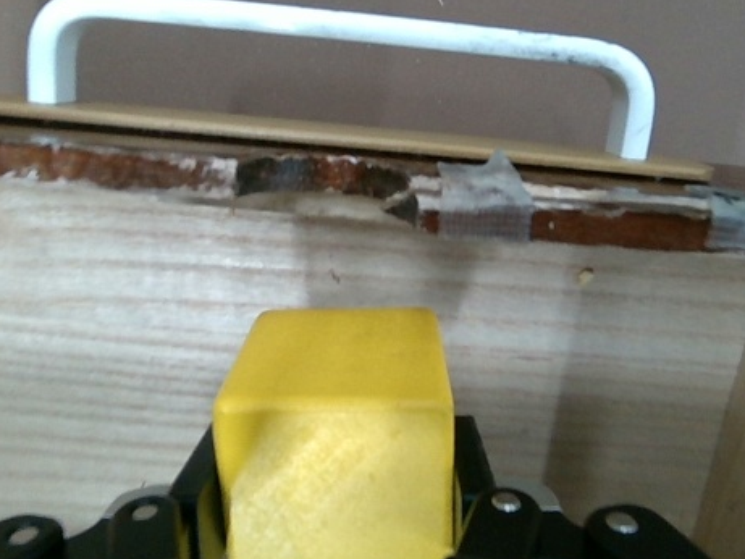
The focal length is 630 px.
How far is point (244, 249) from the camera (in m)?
0.200
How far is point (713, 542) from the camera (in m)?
0.224
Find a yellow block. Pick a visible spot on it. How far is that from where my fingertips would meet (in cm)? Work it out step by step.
Where the fingertips would meet: at (342, 446), depth ≈ 16.4 cm
Yellow block: at (335, 417), depth ≈ 12.6 cm
Ahead = object depth - fingertip depth = 12.6 - 16.4 = -3.8 cm
Right of the fingertips ≈ 0.1 cm
Down from the fingertips ≈ -2.0 cm
Straight-line distance = √(ahead² + right² + down²) = √((-3.8)² + 0.1² + (-2.0)²) = 4.3 cm
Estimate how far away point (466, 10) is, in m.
0.300
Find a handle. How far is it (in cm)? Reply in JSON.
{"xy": [58, 26], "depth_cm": 15.6}
